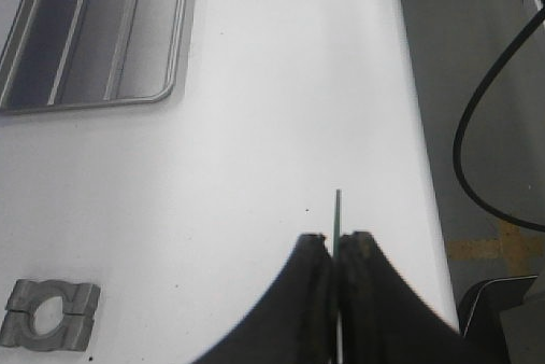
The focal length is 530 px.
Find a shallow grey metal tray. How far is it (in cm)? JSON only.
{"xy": [92, 40], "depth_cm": 44.1}
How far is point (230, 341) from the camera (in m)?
0.075
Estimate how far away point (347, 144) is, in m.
0.371
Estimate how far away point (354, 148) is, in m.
0.369
